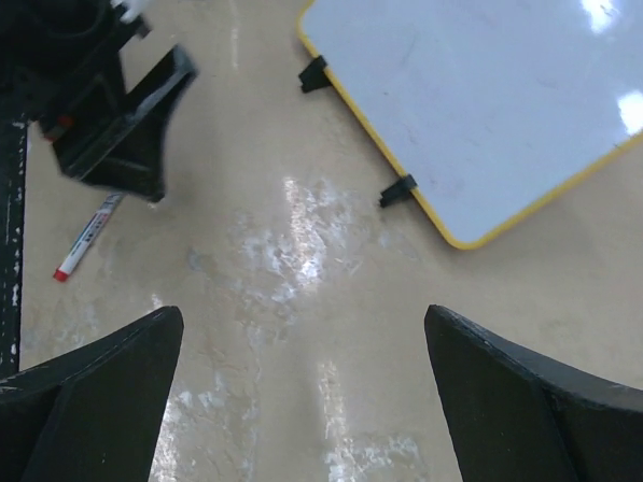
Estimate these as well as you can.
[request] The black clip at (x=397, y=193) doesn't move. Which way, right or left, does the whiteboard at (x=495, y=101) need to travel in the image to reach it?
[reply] left
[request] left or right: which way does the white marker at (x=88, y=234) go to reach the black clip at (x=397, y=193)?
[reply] right
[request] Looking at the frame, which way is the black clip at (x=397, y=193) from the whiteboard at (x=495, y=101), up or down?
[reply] down
